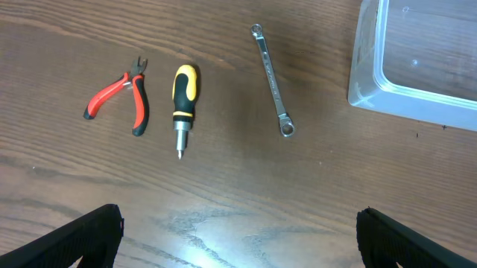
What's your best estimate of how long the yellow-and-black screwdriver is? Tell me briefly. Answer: A ruler laid along the yellow-and-black screwdriver would read about 4.2in.
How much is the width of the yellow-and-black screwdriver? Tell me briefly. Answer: The physical width of the yellow-and-black screwdriver comes out to 0.9in.
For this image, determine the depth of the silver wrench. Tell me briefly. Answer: The silver wrench lies at roughly 12.6in from the camera.
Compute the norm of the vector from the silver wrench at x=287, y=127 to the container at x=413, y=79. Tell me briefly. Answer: The estimated distance from the container at x=413, y=79 to the silver wrench at x=287, y=127 is 7.4in.
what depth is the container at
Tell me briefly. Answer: From where the picture was taken, the container is about 12.9in away.
